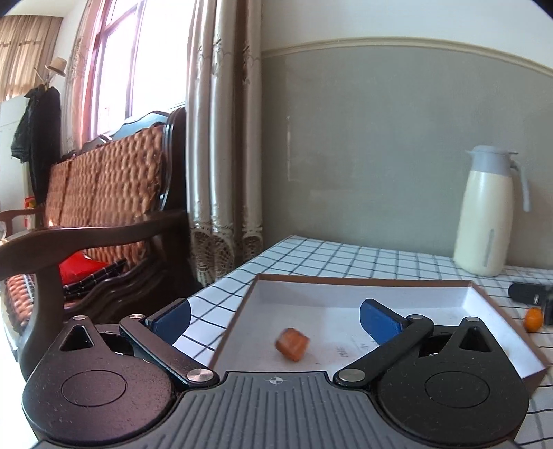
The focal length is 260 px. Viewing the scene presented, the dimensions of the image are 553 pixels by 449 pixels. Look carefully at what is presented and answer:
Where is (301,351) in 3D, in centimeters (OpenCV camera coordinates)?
(2.4, 11.2, 24.1)

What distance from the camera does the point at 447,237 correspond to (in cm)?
55.4

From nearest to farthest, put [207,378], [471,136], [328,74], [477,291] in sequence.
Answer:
1. [207,378]
2. [477,291]
3. [471,136]
4. [328,74]

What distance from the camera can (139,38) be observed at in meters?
1.01

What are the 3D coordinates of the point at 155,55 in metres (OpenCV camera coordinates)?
(-0.639, -0.961, 0.990)

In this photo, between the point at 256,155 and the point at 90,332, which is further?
the point at 256,155

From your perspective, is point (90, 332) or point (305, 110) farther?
point (305, 110)

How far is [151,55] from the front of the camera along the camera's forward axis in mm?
1000

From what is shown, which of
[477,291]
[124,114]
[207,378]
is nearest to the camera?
[207,378]

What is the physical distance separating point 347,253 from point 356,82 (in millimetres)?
448

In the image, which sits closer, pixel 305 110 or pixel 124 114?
pixel 305 110

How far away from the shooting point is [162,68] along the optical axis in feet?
3.23

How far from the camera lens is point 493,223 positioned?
390 millimetres

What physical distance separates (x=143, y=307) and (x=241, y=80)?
2.250 ft

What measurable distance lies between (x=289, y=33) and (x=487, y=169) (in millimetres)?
663

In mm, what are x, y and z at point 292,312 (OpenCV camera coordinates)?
(21, 99, 342)

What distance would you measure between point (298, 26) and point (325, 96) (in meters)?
0.27

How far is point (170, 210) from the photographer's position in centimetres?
72.1

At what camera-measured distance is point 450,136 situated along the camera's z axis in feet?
1.62

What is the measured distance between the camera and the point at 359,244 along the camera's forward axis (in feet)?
2.19

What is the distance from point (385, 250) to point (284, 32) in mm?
711

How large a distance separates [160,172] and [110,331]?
749mm

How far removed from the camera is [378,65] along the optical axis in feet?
1.73
